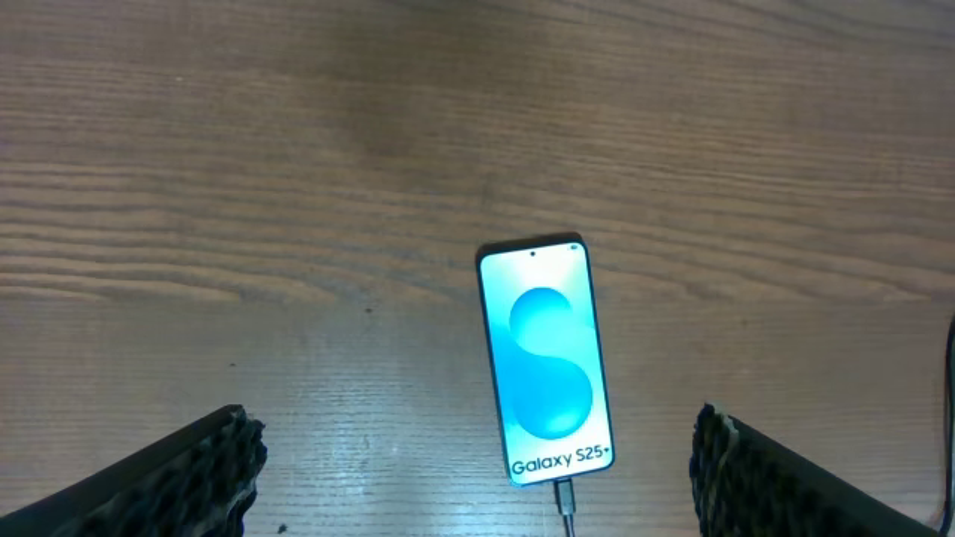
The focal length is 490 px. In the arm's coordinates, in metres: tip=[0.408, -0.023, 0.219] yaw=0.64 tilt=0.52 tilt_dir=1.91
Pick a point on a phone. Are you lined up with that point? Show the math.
Phone: at (534, 282)
Going straight down, the gripper lands at: (422, 331)
Gap right in the picture ≈ 0.072 m
Gap up in the picture ≈ 0.033 m
Picture right, in the arm's axes = (cos(yaw), sin(yaw)) = (cos(0.64), sin(0.64)) = (0.802, 0.597)
Picture up, in the arm's axes = (-sin(yaw), cos(yaw)) = (-0.597, 0.802)
Move = gap right · picture right + gap up · picture up = 0.072 · (0.802, 0.597) + 0.033 · (-0.597, 0.802) = (0.038, 0.069) m
New position = tip + move = (0.408, -0.023) + (0.038, 0.069) = (0.446, 0.046) m
Distance to move = √(0.038² + 0.069²) = 0.079 m
Lined up (within 0.02 m)? 0.079 ≥ 0.02, so no
